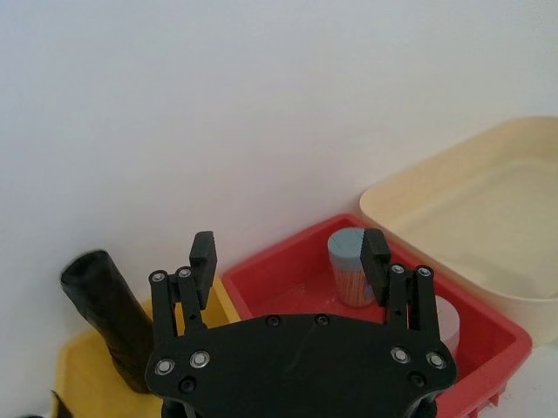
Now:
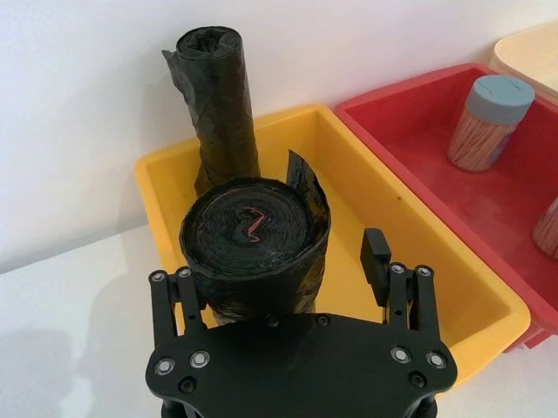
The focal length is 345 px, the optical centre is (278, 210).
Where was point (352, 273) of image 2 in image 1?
out of view
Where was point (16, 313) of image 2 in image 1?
out of view
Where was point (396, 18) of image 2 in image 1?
[255, 203]
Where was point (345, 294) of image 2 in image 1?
out of view
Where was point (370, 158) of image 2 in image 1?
hidden
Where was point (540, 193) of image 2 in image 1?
hidden
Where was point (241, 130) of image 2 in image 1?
[124, 319]
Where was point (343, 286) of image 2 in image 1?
out of view
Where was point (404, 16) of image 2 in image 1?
[261, 200]
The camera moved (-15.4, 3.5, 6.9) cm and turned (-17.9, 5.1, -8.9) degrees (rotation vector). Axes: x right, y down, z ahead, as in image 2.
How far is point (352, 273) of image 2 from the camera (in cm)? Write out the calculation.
Same point in image 1: out of view, so can't triangulate
Estimated depth ≈ 28.0 cm
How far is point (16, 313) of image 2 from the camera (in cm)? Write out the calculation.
Same point in image 1: out of view, so can't triangulate
Estimated depth ≈ 27.3 cm
